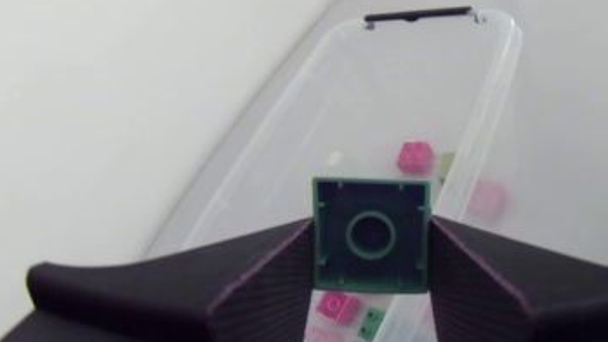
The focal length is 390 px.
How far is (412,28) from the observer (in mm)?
322

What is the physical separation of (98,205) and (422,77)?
20.87 inches

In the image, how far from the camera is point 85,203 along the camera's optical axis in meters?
0.569

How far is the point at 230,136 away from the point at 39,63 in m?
0.365

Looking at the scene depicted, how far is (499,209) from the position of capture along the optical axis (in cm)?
35.4

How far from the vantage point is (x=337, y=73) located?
0.380 metres

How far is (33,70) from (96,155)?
167 mm

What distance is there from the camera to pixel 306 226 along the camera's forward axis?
9.5 centimetres

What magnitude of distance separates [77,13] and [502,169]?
24.19 inches

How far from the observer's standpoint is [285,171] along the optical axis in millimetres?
351

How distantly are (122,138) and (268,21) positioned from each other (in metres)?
0.356

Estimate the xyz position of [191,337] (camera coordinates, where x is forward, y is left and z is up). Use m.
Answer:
(0.042, 0.014, -0.019)

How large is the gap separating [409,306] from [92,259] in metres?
0.586

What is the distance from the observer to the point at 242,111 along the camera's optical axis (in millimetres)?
739

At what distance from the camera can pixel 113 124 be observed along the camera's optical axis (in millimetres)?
578

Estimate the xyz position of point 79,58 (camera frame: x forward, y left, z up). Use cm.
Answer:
(51.3, 35.0, 15.6)

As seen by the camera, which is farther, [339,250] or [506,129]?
[506,129]

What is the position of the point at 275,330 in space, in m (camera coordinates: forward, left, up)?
(0.071, 0.006, -0.030)

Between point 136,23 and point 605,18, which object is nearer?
point 605,18

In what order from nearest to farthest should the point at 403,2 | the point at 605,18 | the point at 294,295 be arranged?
the point at 294,295, the point at 605,18, the point at 403,2

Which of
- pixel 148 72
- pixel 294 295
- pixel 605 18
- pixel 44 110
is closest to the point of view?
pixel 294 295

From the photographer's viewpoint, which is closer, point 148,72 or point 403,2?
point 148,72

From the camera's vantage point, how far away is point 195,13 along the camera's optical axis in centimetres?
62.6
